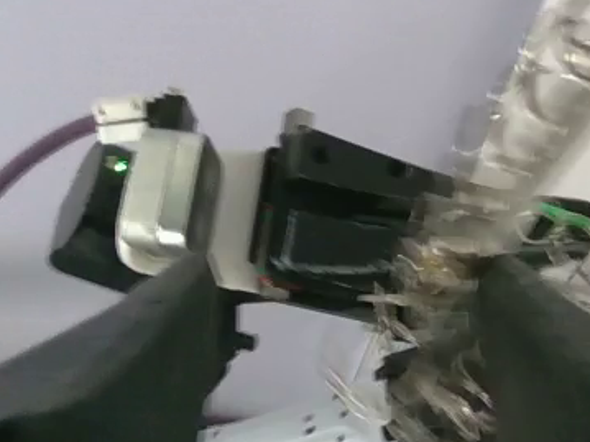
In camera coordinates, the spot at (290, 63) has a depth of 28.9 inches.
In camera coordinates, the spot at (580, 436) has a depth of 3.2 inches.
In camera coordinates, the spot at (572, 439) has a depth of 3.3 inches.
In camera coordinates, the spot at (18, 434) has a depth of 2.5 inches.
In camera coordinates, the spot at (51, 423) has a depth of 2.8 inches.
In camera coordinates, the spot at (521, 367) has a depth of 4.2 inches.
